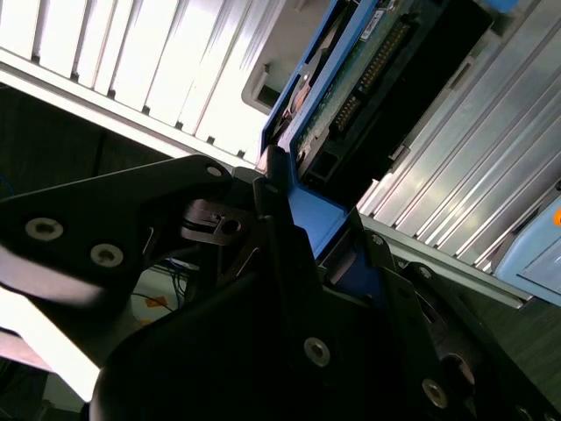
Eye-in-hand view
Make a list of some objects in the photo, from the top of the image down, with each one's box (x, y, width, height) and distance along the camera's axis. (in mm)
light blue plastic object: [288, 187, 59, 70]; 139 mm
light blue plastic object: [494, 196, 67, 110]; 485 mm

